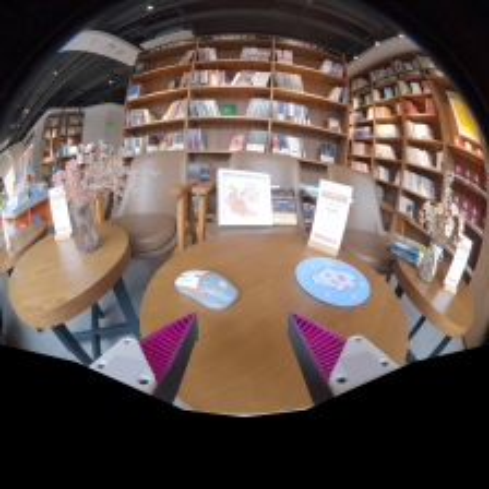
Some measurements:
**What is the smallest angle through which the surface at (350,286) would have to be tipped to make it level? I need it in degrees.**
1 deg

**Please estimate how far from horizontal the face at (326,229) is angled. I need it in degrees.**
90 deg

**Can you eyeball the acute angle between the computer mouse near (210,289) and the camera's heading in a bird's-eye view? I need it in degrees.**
68 deg

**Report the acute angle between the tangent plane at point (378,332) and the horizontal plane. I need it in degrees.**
0 deg

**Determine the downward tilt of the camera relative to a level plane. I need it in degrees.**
27 deg

